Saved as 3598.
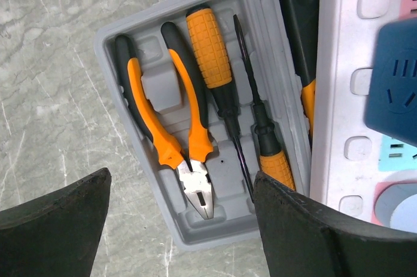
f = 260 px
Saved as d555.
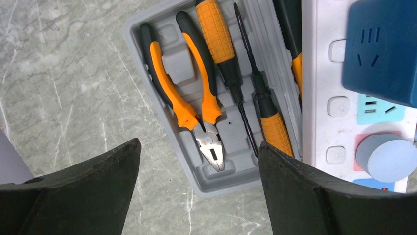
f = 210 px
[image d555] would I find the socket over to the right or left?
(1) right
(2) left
(1) right
